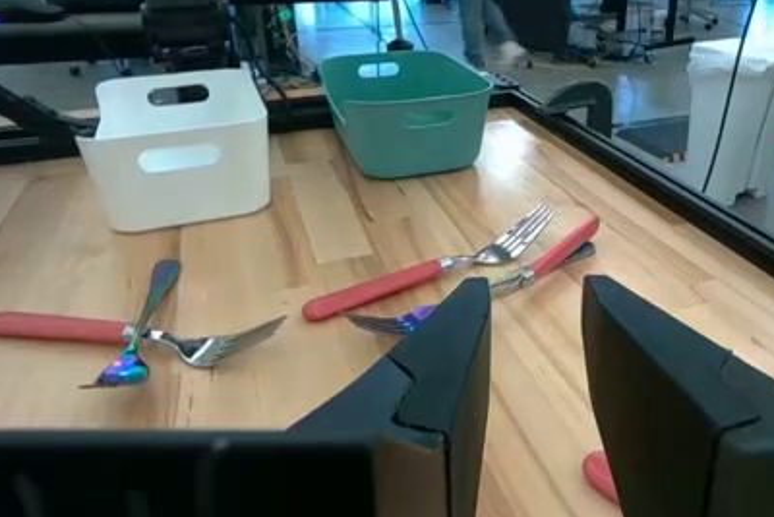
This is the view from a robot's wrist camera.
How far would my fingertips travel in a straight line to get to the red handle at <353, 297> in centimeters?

31.2 cm

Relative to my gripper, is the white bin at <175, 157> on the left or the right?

left

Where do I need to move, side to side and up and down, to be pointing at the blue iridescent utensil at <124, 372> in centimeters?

left by 19.6 cm; down by 14.5 cm

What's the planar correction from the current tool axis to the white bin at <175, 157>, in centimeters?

left by 24.6 cm; down by 8.7 cm

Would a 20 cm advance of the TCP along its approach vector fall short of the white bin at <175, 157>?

yes

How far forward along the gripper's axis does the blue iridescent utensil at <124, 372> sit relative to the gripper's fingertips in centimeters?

17.2 cm

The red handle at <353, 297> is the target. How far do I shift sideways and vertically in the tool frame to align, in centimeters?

left by 9.5 cm; down by 14.9 cm

